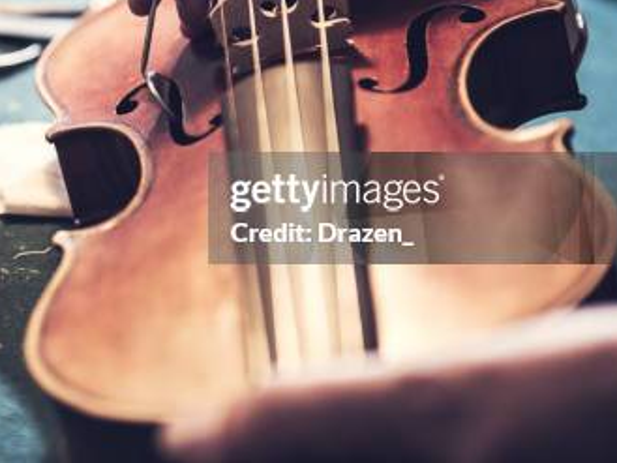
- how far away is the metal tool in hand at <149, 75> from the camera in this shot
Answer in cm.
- It's 68.6 centimetres away.
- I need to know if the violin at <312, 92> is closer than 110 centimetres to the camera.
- Yes
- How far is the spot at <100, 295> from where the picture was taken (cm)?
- Approximately 56.5 centimetres.
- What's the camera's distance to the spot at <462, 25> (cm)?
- About 67.7 centimetres from the camera.
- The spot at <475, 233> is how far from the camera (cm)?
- 57.4 centimetres from the camera.
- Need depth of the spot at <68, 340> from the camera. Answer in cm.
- Maybe 55.2 centimetres.
